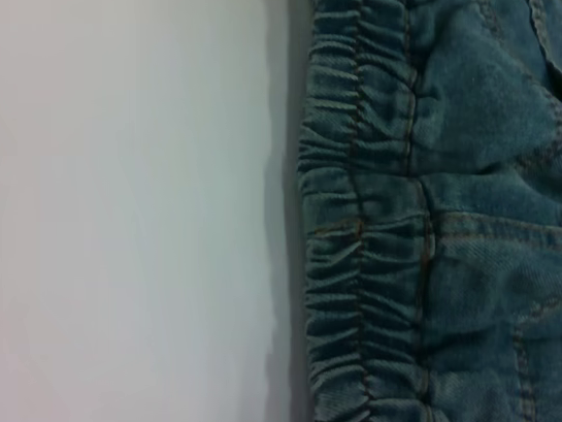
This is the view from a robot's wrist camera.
(1) Measure the surface at (x=542, y=184) to the surface at (x=107, y=134), straight line.
Solution: Straight line: 16.8 cm.
(2) Is the waistband at (x=364, y=267) nearer to the camera than the surface at (x=112, y=361), or the other way round?
Solution: The surface at (x=112, y=361), I think.
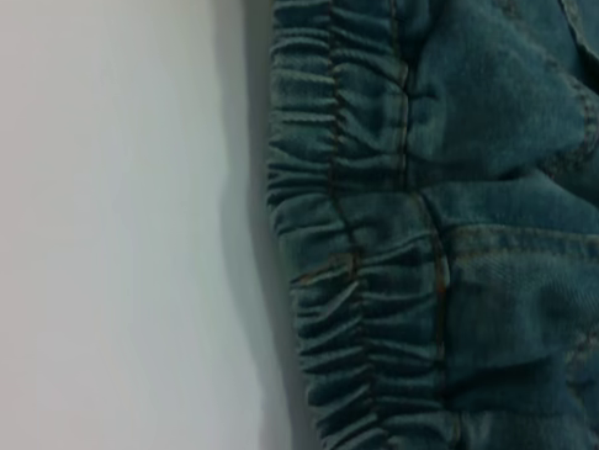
(3) Measure the ruched waistband at (x=353, y=245) to the surface at (x=586, y=274), straight line.
Solution: Straight line: 7.8 cm.
(4) Is the surface at (x=374, y=189) nearer to the camera than the surface at (x=0, y=116), or the other way round?
Solution: The surface at (x=0, y=116), I think.
